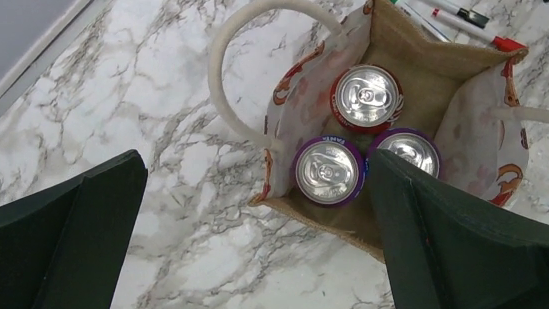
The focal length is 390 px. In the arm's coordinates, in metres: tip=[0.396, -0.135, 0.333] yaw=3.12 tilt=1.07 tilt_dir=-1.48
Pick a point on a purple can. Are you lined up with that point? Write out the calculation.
Purple can: at (329, 166)
Going straight down, the gripper lands at: (308, 172)
Gap right in the image ≈ 0.019 m
Gap up in the image ≈ 0.004 m
Image right, in the arm's axes = (cos(yaw), sin(yaw)) = (cos(3.12), sin(3.12)) = (-1.000, 0.022)
Image up, in the arm's axes = (-sin(yaw), cos(yaw)) = (-0.022, -1.000)
Move = gap right × image right + gap up × image up = 0.019 × (-1.000, 0.022) + 0.004 × (-0.022, -1.000) = (-0.019, -0.004) m
Goal = tip + move = (0.396, -0.135) + (-0.019, -0.004) = (0.377, -0.139) m
Length of the move = √((-0.019)² + (-0.004)²) = 0.019 m
Lined up (within 0.02 m)? 0.019 < 0.02, so yes
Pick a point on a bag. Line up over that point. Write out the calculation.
Bag: at (461, 96)
Going straight down, the gripper lands at: (308, 172)
Gap right in the image ≈ 0.148 m
Gap up in the image ≈ 0.074 m
Image right, in the arm's axes = (cos(yaw), sin(yaw)) = (cos(3.12), sin(3.12)) = (-1.000, 0.022)
Image up, in the arm's axes = (-sin(yaw), cos(yaw)) = (-0.022, -1.000)
Move = gap right × image right + gap up × image up = 0.148 × (-1.000, 0.022) + 0.074 × (-0.022, -1.000) = (-0.150, -0.071) m
Goal = tip + move = (0.396, -0.135) + (-0.150, -0.071) = (0.246, -0.206) m
Length of the move = √((-0.150)² + (-0.071)²) = 0.166 m
Lined up to begin with (within 0.02 m)? 0.166 ≥ 0.02, so no
